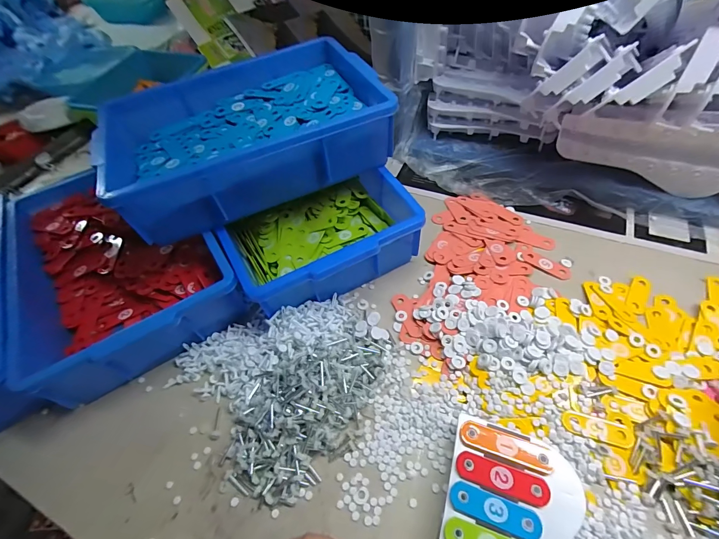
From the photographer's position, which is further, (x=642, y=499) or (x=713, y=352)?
(x=713, y=352)

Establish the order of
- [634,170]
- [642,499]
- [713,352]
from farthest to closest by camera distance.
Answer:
1. [634,170]
2. [713,352]
3. [642,499]

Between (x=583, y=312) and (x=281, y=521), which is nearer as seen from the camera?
(x=281, y=521)

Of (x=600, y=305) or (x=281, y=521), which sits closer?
(x=281, y=521)

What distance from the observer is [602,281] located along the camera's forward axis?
0.47m

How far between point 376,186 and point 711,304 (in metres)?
0.46

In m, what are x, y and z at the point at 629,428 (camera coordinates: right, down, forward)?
(0.277, 0.163, 0.353)

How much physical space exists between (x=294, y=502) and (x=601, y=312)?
42.5 cm

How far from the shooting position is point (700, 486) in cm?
31.6

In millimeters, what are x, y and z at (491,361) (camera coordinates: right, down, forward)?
(151, 106, 395)

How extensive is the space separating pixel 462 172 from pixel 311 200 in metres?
0.28

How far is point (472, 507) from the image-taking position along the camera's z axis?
0.31m

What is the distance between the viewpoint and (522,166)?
23.06 inches

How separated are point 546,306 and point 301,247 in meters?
0.35

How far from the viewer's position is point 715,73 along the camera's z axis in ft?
1.20

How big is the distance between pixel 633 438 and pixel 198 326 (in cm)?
50.0

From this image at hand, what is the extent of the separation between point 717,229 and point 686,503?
1.303 feet

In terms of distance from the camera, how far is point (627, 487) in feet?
1.09

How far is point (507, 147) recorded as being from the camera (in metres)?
0.62

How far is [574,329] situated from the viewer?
1.376ft

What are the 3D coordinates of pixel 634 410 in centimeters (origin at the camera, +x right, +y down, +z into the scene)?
(29.2, 14.9, 36.5)

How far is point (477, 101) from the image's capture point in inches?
23.37

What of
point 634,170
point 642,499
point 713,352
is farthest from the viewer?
point 634,170
